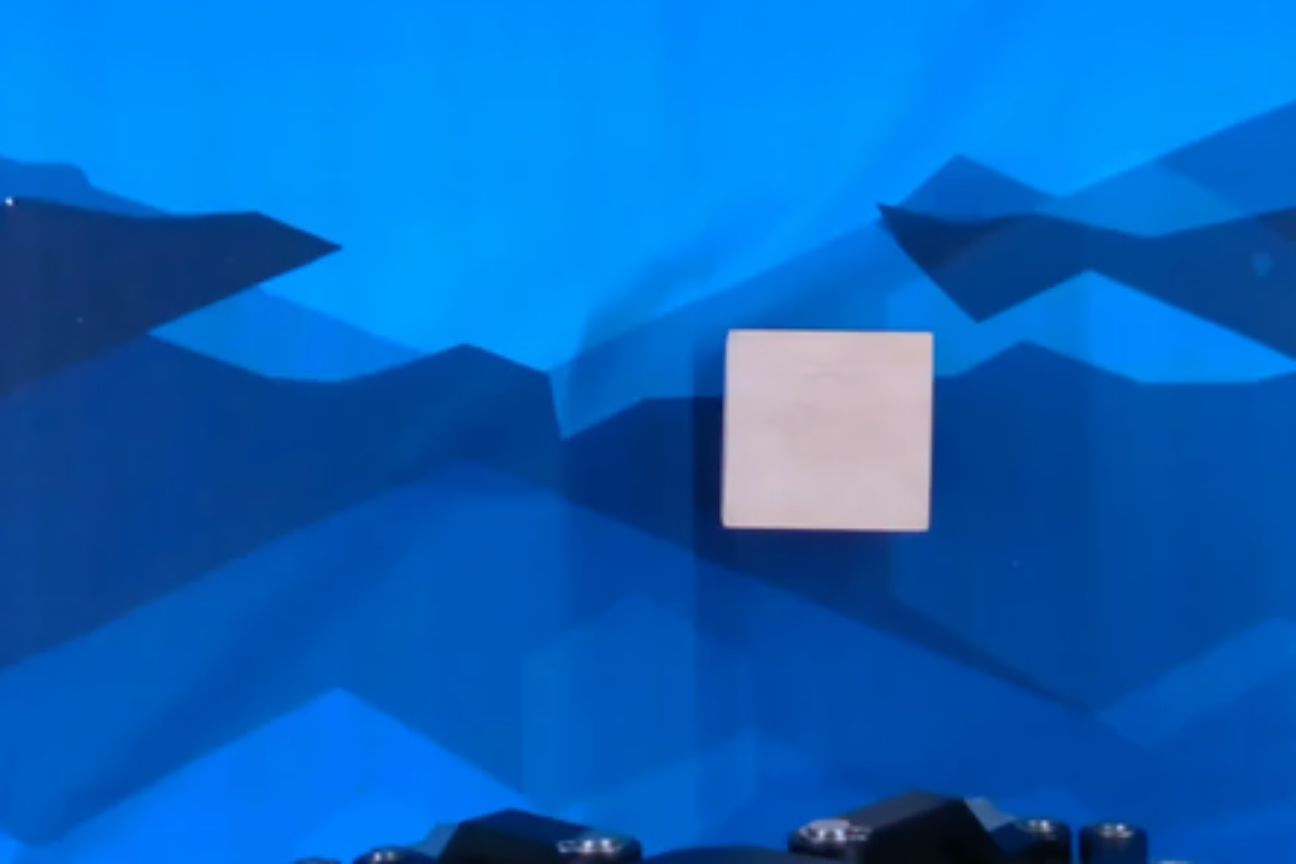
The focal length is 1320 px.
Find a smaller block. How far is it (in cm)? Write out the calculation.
Position in the image: (824, 389)
Opposite edges: (724, 429), (929, 433)
Apparent size = √((929 - 724)² + (433 - 429)²) = 205 px
Physical size ≈ 6.1 cm
Depth = focal length × physical size / apparent size = 1320 × 6.1 / 205 = 39.3 cm
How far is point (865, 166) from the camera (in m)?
0.444
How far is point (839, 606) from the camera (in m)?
0.447
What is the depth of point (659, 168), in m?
0.443
